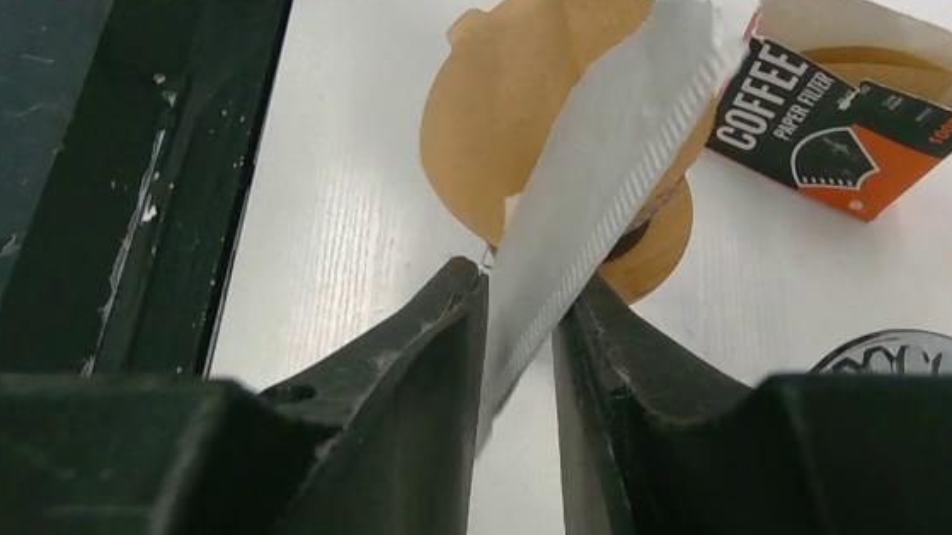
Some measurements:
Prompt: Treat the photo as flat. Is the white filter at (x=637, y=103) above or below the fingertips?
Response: Above.

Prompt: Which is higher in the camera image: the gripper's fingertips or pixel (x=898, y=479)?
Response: The gripper's fingertips.

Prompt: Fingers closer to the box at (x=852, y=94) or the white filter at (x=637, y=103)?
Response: The white filter.

